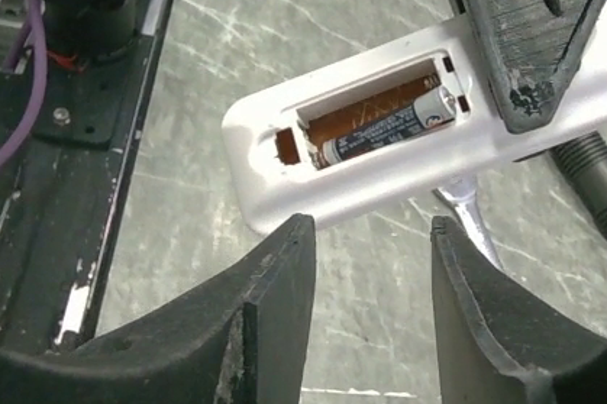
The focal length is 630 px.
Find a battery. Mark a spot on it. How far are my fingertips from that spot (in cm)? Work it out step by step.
Where the fingertips would meet: pixel (369, 231), depth ~ 14.9 cm
Battery: pixel (415, 119), depth ~ 18.7 cm
Forward = object depth - fingertip depth = 18.7 - 14.9 = 3.8 cm
Right of the fingertips ~ 1.2 cm
Down from the fingertips ~ -2.8 cm
Distance = sqrt(forward**2 + right**2 + down**2) = sqrt(3.8**2 + 1.2**2 + (-2.8)**2) = 4.9 cm
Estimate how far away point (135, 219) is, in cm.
44.1
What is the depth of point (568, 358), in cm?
6.9
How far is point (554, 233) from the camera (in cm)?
57.2
